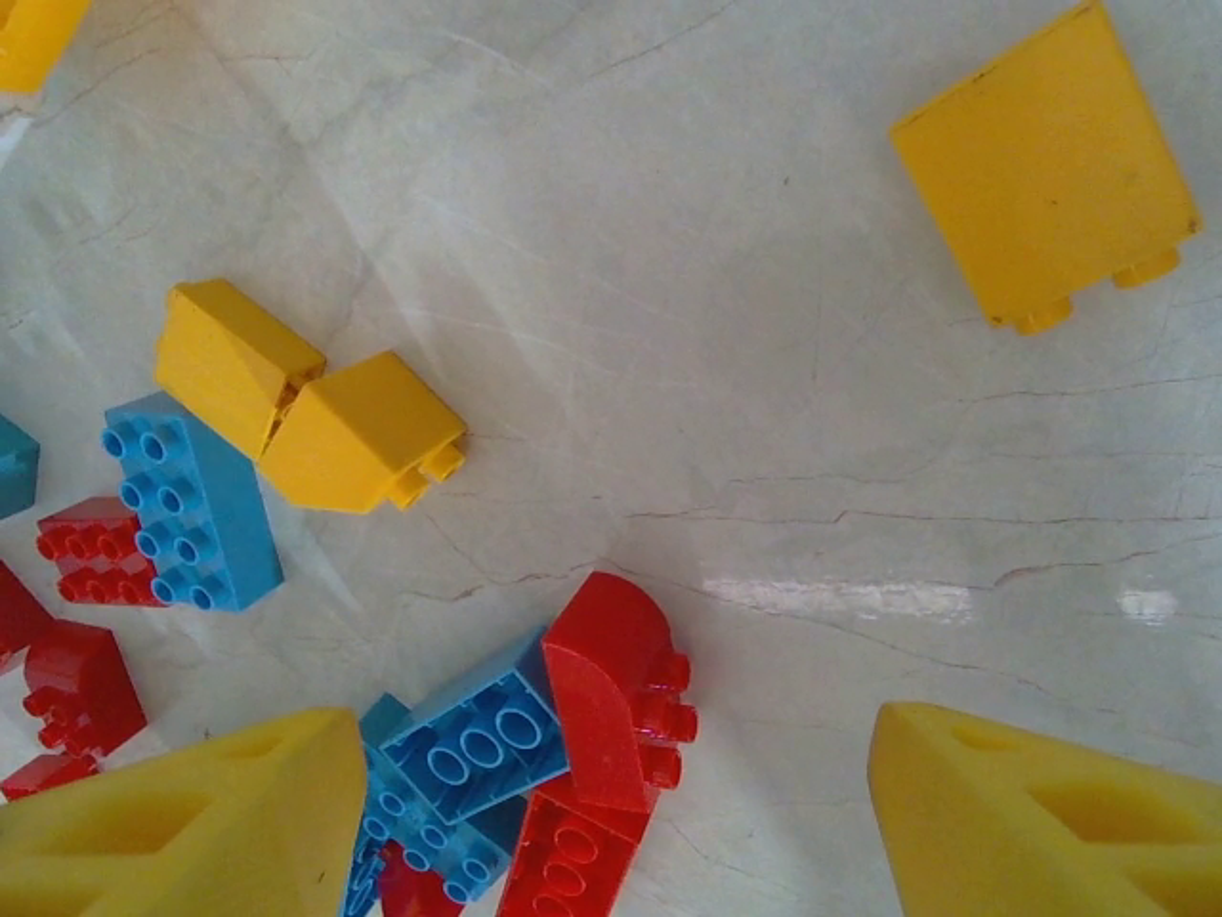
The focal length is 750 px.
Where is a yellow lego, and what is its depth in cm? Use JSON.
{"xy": [1041, 163], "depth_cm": 11.5}
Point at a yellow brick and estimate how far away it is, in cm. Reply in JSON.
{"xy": [235, 363], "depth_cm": 19.2}
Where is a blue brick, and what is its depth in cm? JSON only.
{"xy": [188, 486], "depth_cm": 21.1}
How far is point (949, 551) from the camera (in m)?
0.16
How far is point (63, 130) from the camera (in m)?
0.20
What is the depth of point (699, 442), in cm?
17.0
